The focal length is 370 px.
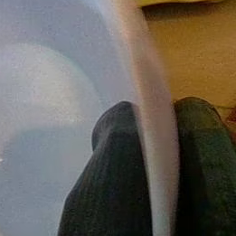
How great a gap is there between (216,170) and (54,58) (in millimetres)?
68

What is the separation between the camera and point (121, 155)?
66 mm

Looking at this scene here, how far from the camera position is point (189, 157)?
67mm

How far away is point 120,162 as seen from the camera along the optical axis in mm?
66

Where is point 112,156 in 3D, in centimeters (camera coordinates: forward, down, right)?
(6.7, 0.7, -0.1)

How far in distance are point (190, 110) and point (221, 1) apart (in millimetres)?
275

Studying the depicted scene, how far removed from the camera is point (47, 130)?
0.388 feet

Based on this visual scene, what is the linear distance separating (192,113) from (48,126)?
5.7 cm

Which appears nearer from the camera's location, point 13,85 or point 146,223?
point 146,223

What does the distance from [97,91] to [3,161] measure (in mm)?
43

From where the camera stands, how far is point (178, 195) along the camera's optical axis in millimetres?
66

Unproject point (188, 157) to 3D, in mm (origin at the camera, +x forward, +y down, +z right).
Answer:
(67, 7, 13)

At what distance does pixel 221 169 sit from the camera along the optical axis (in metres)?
0.06

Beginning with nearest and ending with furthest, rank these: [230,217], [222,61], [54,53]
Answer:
[230,217] → [54,53] → [222,61]

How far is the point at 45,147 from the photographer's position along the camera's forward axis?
11.9 centimetres

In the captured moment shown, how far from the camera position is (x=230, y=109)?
0.722 ft

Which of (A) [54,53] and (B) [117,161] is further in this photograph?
(A) [54,53]

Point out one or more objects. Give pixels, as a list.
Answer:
- thin wall (150, 148)
